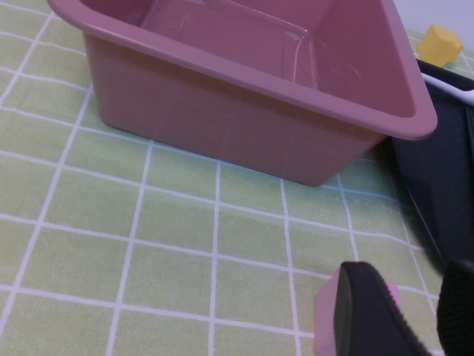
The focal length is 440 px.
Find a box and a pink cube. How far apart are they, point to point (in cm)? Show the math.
Box: pixel (239, 114), depth ~ 26.4 cm
Pink cube: pixel (325, 312), depth ~ 24.0 cm
Gap across the image ~ 11.9 cm
Depth gap = 26.4 - 24.0 = 2.4 cm
Total distance = sqrt(gap across the image**2 + depth gap**2) = sqrt(11.9**2 + 2.4**2) = 12.1 cm
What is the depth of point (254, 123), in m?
0.270
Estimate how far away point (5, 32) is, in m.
0.329
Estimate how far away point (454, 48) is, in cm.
54.0
